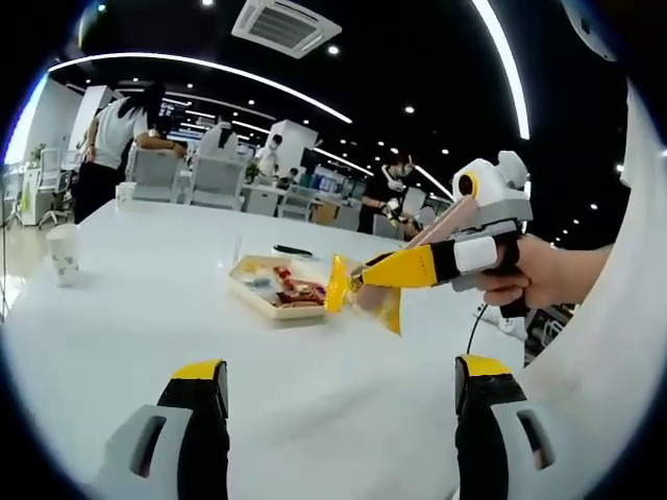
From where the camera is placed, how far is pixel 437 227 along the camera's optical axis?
16.1 cm

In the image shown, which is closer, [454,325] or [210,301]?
[210,301]

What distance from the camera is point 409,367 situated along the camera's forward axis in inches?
12.00

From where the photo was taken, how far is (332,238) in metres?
1.061

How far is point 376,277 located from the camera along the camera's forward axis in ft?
0.459

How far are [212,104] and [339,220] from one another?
4.580m

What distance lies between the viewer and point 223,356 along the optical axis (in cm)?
21.6

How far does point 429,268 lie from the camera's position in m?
0.134

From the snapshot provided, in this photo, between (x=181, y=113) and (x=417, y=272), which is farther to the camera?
(x=181, y=113)

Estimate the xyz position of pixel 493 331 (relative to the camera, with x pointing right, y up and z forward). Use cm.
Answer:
(48.2, -22.6, 53.2)

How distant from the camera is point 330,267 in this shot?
63.9cm

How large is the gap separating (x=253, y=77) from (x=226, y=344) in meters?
4.058

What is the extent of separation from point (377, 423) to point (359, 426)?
0.024m

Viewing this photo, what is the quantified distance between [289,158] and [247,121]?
1858mm

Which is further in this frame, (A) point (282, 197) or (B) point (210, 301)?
(A) point (282, 197)

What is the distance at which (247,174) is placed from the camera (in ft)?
9.248

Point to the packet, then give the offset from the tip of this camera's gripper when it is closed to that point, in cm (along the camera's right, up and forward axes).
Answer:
[367, 297], offset (2.3, 2.4, 2.4)

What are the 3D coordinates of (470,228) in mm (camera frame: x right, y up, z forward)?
(123, 28, 177)

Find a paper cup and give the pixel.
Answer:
(63, 254)

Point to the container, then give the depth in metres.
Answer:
(273, 286), 0.383 metres
